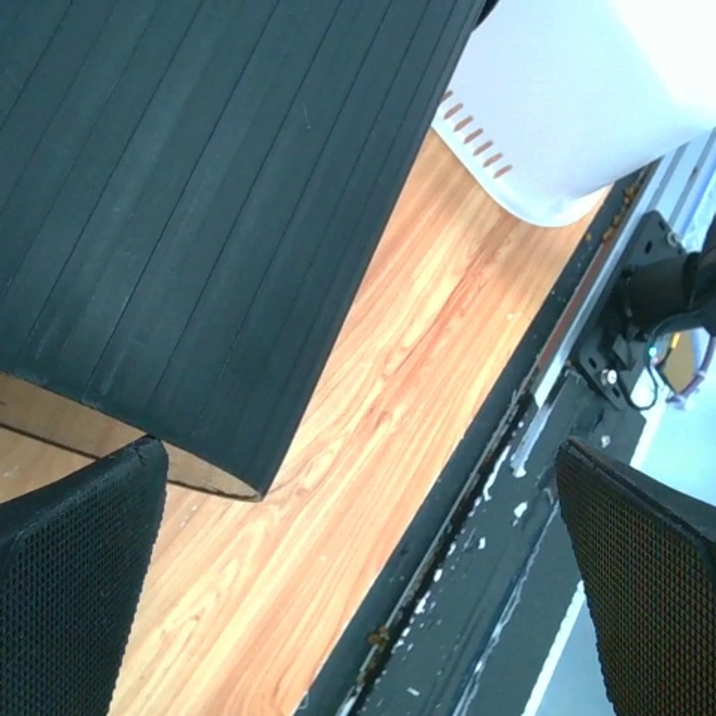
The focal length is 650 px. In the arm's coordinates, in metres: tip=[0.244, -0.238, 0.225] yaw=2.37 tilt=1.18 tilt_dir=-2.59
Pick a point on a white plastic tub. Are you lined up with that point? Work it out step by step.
White plastic tub: at (595, 81)
Spot straight below the gripper: (142, 480)
Error right in the image ~ 0.230 m
Error up in the image ~ 0.258 m
Image right, in the arm's axes = (cos(yaw), sin(yaw)) = (cos(2.37), sin(2.37)) = (-0.717, 0.697)
Image up, in the arm's axes = (-sin(yaw), cos(yaw)) = (-0.697, -0.717)
Move = error right * image right + error up * image up = 0.230 * (-0.717, 0.697) + 0.258 * (-0.697, -0.717) = (-0.345, -0.025) m
Target = tip + move = (0.244, -0.238) + (-0.345, -0.025) = (-0.101, -0.263) m
Distance to move = sqrt((-0.345)**2 + (-0.025)**2) = 0.346 m
Lined up (within 0.02 m)? 0.346 >= 0.02, so no
